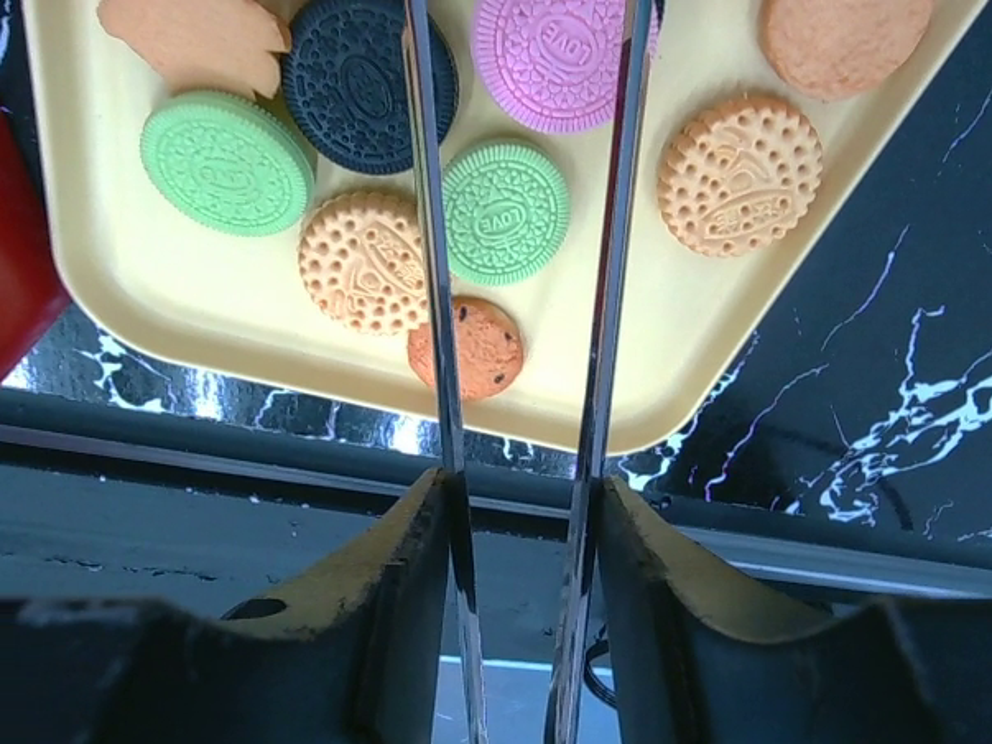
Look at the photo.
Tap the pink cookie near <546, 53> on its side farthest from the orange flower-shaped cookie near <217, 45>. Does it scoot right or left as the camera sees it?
left
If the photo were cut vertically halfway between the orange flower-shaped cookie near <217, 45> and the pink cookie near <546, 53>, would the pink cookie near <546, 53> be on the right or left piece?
right
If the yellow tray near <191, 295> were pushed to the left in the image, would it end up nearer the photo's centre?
no
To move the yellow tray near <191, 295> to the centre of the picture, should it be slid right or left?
right
